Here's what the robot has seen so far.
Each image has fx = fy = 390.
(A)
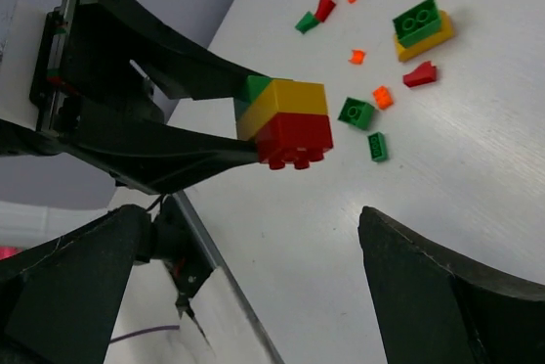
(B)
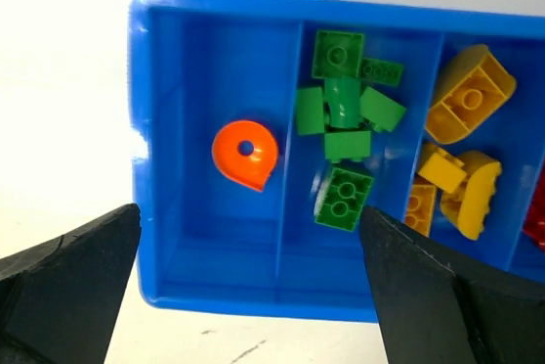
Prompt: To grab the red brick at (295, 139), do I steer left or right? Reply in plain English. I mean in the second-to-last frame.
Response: Right.

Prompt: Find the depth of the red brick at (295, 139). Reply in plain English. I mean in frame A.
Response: That's 20.0 cm.

